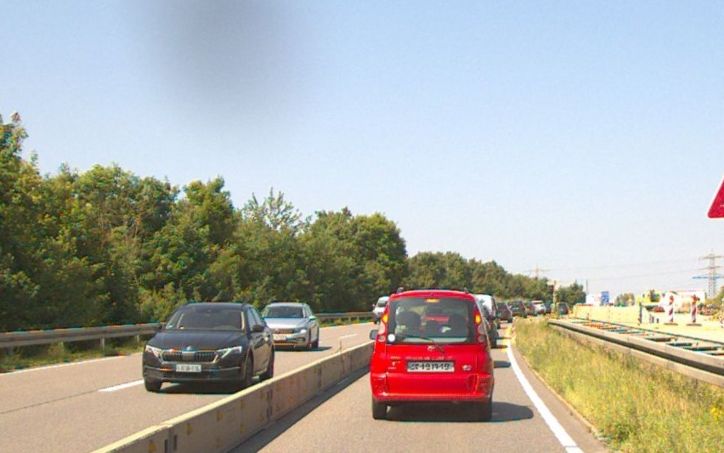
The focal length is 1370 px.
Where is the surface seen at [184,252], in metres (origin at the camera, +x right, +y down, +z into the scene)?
(-8.29, 1.21, 65.51)

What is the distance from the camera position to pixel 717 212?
13.0m

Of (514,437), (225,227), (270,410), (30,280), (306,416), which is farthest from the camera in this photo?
(225,227)

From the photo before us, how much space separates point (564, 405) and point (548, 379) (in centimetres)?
537

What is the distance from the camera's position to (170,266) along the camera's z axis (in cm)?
6454

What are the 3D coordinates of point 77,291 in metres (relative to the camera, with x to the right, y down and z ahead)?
(-8.88, 1.97, 43.84)

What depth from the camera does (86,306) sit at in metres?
46.1

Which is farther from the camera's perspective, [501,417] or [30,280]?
[30,280]

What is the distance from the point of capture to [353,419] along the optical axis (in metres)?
18.0

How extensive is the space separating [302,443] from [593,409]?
4.14 meters

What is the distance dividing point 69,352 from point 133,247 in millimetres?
28424

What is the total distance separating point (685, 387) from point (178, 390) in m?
9.81

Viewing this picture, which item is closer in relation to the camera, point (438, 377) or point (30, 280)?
point (438, 377)

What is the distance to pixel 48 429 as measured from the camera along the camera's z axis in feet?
54.8

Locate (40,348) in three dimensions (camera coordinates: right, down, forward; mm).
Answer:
(-8778, 3194, 38306)

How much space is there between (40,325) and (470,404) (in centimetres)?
2246

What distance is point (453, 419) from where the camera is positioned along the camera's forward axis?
18.0 m

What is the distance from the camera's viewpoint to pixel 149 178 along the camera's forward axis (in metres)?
67.1

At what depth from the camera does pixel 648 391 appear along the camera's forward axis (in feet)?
57.6

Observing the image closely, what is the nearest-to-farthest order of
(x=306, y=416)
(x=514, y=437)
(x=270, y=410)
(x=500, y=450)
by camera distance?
1. (x=500, y=450)
2. (x=514, y=437)
3. (x=270, y=410)
4. (x=306, y=416)

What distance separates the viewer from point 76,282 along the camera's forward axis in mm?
44770

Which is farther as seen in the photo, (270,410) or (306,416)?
(306,416)

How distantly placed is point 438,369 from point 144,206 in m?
50.2
